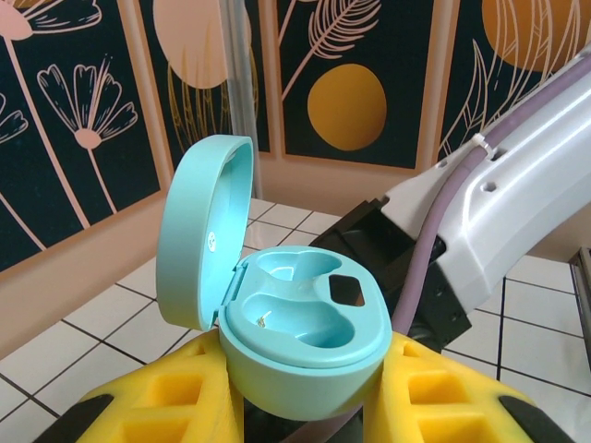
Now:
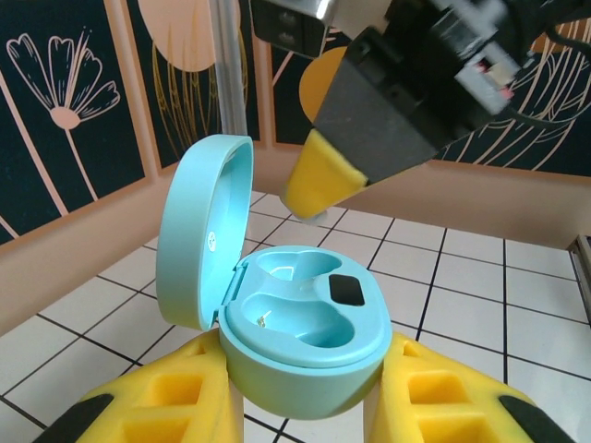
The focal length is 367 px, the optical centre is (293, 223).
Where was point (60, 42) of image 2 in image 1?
[84, 70]
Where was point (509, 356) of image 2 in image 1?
[502, 368]
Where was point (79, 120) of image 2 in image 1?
[101, 140]
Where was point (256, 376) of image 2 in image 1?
on the gripper
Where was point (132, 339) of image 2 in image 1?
[147, 346]
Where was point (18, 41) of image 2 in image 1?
[47, 72]
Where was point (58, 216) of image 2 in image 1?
[81, 229]
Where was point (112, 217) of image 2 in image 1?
[129, 228]
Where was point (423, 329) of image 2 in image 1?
hidden
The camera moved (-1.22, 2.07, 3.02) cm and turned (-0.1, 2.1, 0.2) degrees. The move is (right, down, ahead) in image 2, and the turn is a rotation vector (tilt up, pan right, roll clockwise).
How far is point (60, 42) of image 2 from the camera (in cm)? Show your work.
In image 1: (84, 70)
Lens distortion: small
With the camera's turn undone = (84, 70) rotated by (0.1, -2.1, -0.2) degrees = (65, 67)
Parallax in y = 67 - 42 = 25 px
Pixels from centre = 67 - 223 = -156 px
Depth = (focal length · move down - pixels from centre · move ahead) / parallax = (367 · 2.07 - (-156) · 3.02) / 25 = (759.69 - (-471.12)) / 25 = 1230.81 / 25 = 49.2 cm
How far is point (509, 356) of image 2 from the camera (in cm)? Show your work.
In image 1: (502, 368)
Lens distortion: small
With the camera's turn undone = (502, 368) rotated by (0.1, -2.1, -0.2) degrees = (485, 364)
Parallax in x = 485 - 509 = -24 px
Pixels from centre = 485 - 293 = 192 px
Depth = (focal length · move right - pixels from centre · move ahead) / parallax = (367 · (-1.22) - 192 · 3.02) / (-24) = (-447.74 - 579.84) / (-24) = -1027.58 / (-24) = 42.8 cm
